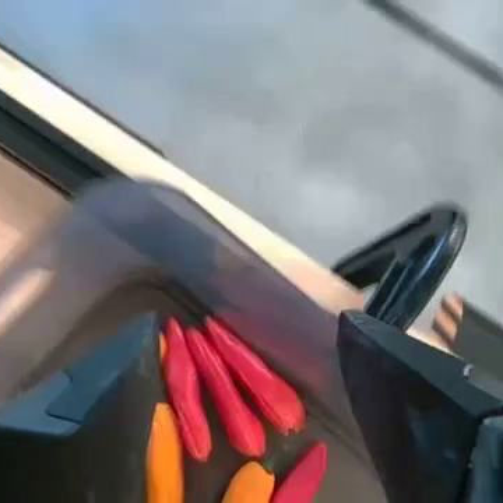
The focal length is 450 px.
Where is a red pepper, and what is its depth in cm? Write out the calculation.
Location: (242, 425)
Endpoints: (202, 334), (255, 456)
Apparent size = √((255 - 202)² + (456 - 334)²) = 133 px
Physical size ≈ 5.3 cm
Distance from the camera = focal length · physical size / apparent size = 450 · 5.3 / 133 = 17.9 cm
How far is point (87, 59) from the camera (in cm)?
124.9
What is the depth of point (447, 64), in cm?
145.3
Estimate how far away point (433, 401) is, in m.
0.07
